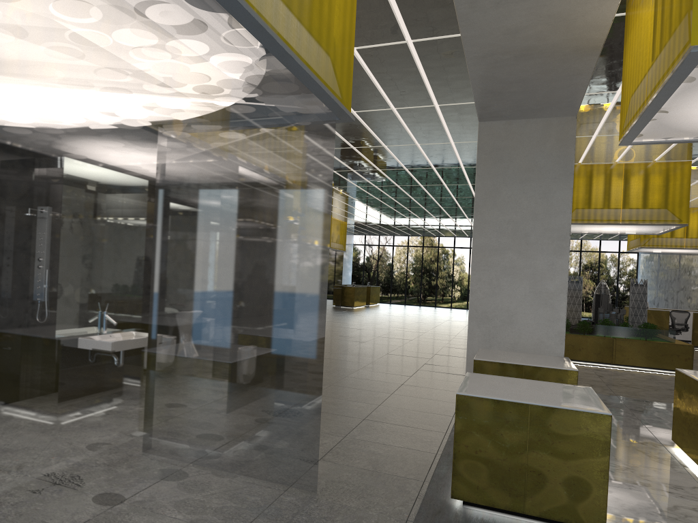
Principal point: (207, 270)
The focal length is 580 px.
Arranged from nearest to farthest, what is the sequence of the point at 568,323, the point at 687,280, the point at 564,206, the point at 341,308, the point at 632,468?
the point at 632,468, the point at 564,206, the point at 568,323, the point at 687,280, the point at 341,308

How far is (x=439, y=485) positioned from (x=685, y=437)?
4.23 meters

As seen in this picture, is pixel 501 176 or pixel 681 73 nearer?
pixel 681 73

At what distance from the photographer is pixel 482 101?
9976 mm

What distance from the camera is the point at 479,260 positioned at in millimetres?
11202

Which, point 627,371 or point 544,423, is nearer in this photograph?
point 544,423

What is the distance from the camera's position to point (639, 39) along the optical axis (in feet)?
21.5

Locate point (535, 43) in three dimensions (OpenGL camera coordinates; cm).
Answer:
(422, 291, -747)

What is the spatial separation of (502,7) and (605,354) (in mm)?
14463

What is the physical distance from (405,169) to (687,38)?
50.4ft

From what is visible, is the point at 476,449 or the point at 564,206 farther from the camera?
the point at 564,206

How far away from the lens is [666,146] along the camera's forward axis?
14447mm

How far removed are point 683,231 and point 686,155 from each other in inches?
473

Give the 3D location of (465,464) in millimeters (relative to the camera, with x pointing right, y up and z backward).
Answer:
(2533, -1914, -5721)

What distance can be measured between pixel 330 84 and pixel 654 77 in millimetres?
3281

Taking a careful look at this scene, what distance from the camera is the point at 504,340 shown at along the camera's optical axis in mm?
10973

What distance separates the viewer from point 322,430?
8.39 metres

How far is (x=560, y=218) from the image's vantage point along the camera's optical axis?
417 inches

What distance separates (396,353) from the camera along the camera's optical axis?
17.5 metres

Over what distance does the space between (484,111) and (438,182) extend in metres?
11.6

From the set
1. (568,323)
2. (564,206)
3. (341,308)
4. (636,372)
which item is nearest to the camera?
(564,206)

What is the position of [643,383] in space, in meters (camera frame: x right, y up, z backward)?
(10.74, -2.78, -14.34)

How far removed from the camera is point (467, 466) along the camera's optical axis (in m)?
5.71
